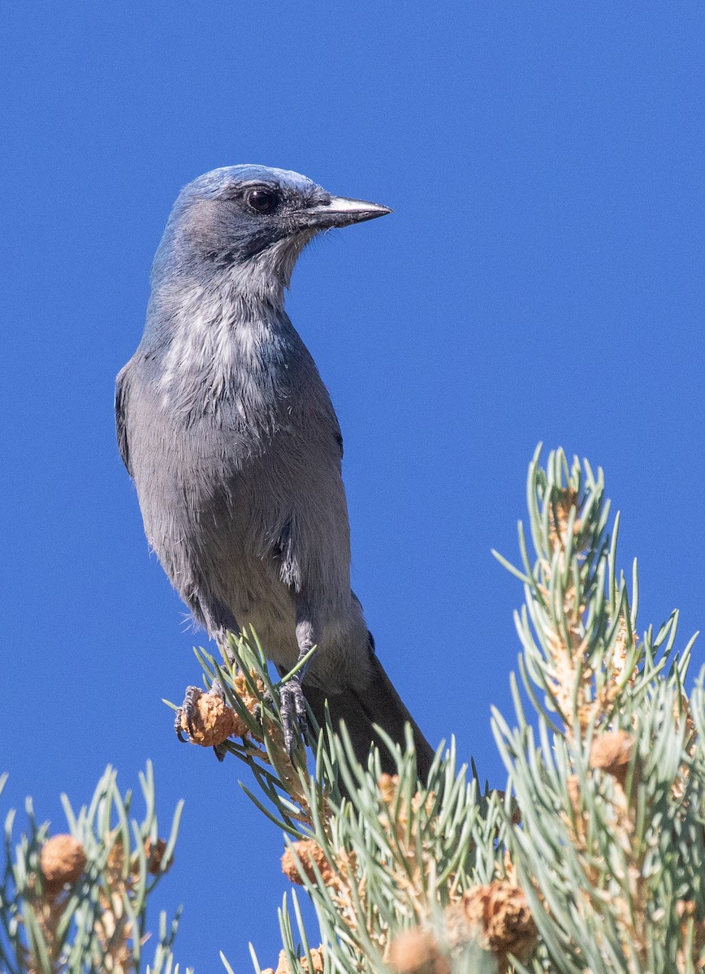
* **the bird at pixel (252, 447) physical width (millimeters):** 54
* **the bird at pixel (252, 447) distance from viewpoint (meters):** 0.395
